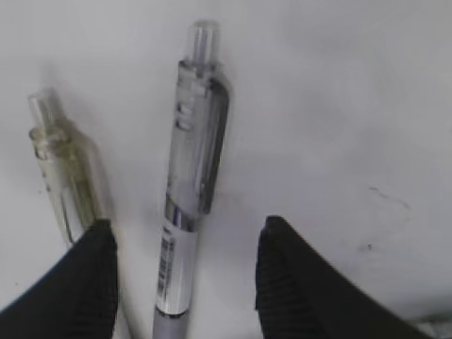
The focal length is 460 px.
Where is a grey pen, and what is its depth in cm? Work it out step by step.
Pixel: (189, 237)
Edges: (165, 198), (211, 203)
Span in the image = √((211 - 165)² + (203 - 198)²) = 46 px
Actual span ≈ 1.5 cm
Distance from the camera = focal length × actual span / span in the image = 460 × 1.5 / 46 = 15.0 cm
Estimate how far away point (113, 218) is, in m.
0.159
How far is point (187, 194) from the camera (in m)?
0.144
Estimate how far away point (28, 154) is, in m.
0.156
